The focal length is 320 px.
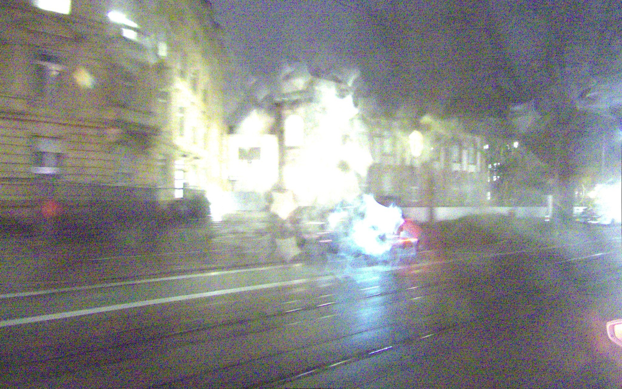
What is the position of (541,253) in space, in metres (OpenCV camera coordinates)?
(6.45, 1.52, 9.01)

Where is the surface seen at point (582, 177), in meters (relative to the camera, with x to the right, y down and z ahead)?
(52.36, -3.69, 61.99)

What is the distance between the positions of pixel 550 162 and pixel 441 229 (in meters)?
12.0

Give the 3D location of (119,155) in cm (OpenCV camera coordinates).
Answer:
(-1004, -208, 1652)

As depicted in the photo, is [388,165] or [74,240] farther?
[388,165]

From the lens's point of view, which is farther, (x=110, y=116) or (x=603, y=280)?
(x=110, y=116)

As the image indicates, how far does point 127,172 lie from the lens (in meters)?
17.3

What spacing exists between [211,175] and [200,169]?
3.71 meters

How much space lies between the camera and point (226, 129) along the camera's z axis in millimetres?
38241

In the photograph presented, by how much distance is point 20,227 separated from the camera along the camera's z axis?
37.4 ft

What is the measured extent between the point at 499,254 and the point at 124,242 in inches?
432

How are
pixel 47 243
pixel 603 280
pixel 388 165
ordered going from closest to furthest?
1. pixel 603 280
2. pixel 47 243
3. pixel 388 165

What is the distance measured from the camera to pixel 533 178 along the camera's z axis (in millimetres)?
33449

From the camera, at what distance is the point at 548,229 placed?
16154 millimetres

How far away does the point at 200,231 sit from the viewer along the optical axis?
486 inches

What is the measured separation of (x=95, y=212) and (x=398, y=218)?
1163cm

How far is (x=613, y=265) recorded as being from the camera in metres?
7.27

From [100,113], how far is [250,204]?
20.4 meters

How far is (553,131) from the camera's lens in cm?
1926

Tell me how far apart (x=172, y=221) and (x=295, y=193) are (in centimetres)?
654

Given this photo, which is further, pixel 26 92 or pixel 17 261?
pixel 26 92

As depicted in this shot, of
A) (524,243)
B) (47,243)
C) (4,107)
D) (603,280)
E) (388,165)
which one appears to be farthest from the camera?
(388,165)

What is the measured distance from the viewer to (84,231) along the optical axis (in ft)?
38.5
